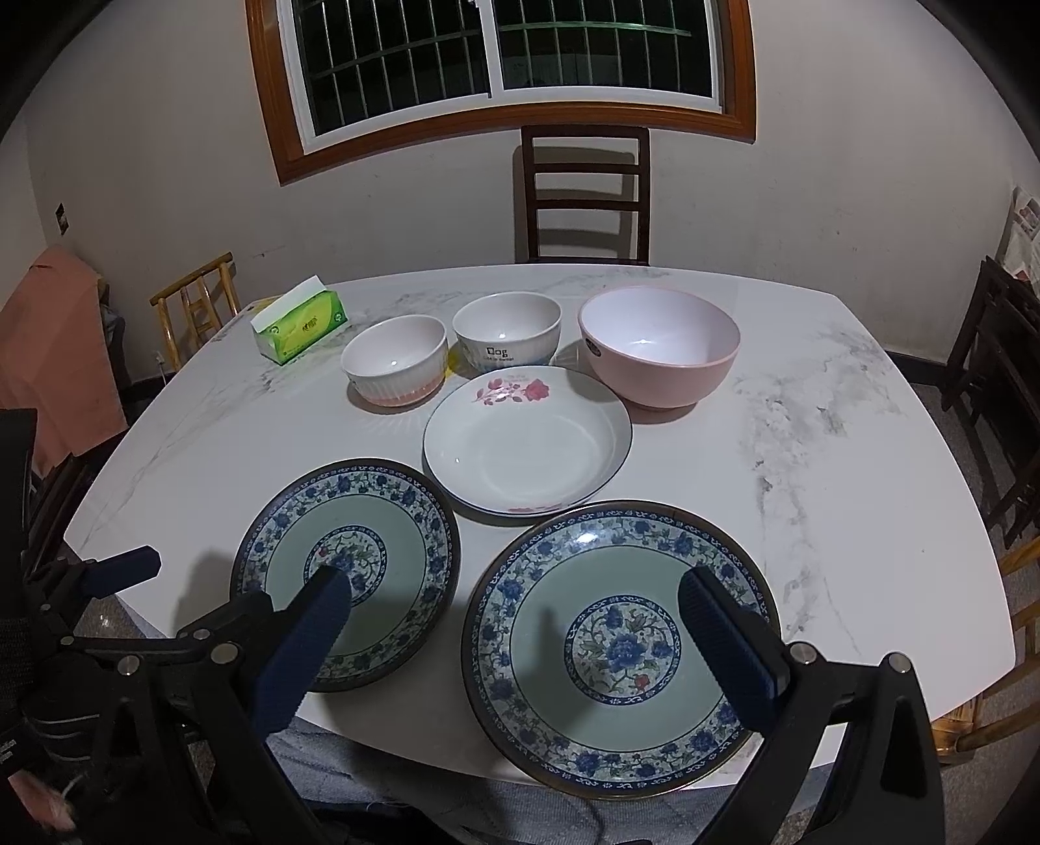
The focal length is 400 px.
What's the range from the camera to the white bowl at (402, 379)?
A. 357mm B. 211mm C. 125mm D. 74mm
A
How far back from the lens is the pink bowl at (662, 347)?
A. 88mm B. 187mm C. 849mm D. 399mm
D
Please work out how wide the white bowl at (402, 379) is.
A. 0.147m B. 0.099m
B
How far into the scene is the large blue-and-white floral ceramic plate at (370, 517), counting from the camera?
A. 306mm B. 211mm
A
